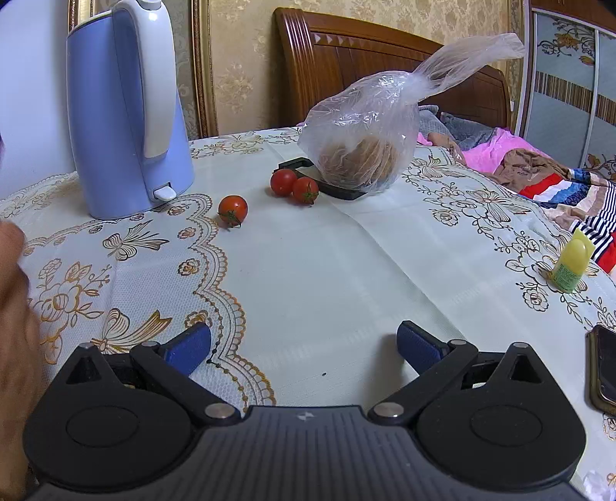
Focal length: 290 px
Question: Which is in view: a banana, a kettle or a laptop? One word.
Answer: Kettle

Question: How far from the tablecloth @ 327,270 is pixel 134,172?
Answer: 0.216 metres

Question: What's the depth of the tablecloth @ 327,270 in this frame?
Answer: 0.199 metres

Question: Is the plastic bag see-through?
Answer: Yes, the plastic bag is see-through.

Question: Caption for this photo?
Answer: Gripper over a patterned tablecloth

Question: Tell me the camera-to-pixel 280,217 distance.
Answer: 0.255 metres

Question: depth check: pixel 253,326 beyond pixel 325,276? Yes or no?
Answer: no

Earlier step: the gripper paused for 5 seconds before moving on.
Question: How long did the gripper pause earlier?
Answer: The gripper paused for 5 seconds.

